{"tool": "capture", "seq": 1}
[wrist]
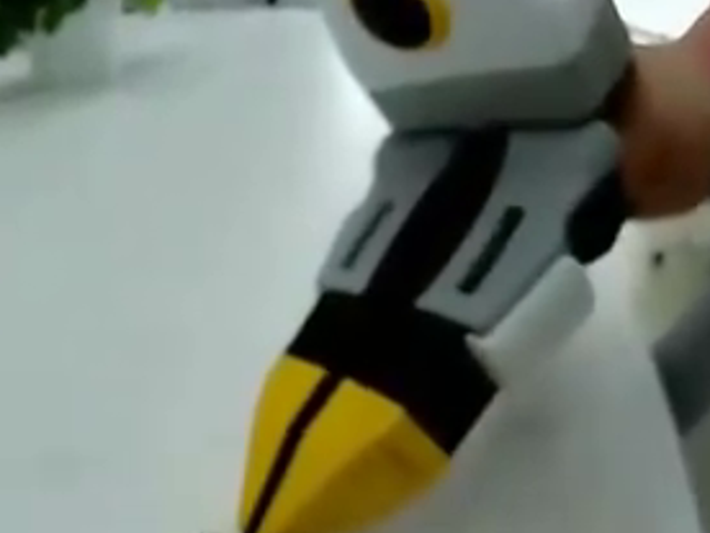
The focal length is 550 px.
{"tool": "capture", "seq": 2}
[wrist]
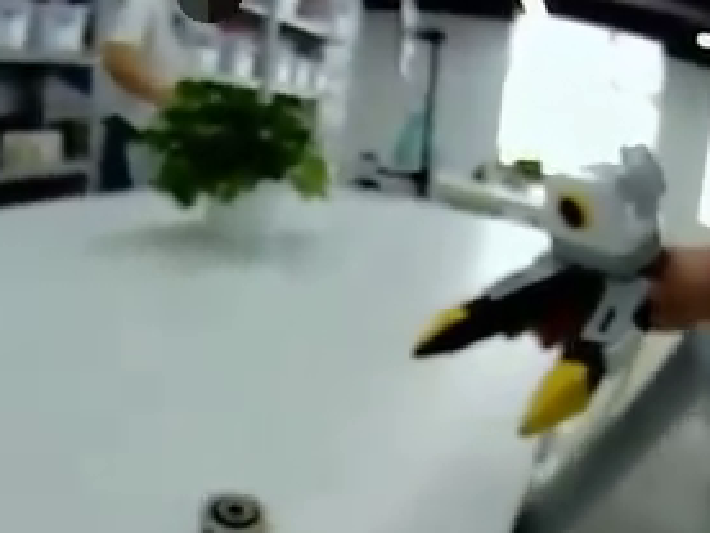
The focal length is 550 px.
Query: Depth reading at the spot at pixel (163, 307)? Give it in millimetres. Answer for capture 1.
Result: 237
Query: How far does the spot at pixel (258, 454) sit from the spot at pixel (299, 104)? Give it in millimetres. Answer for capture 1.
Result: 477
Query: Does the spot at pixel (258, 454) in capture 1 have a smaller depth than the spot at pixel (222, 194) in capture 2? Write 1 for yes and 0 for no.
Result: 1
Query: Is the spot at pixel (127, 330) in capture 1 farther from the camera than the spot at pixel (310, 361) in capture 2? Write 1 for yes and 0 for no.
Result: 0
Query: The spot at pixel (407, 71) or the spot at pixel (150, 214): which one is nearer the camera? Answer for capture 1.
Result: spot at pixel (407, 71)
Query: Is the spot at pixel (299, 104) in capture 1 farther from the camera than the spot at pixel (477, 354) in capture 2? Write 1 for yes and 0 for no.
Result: 0
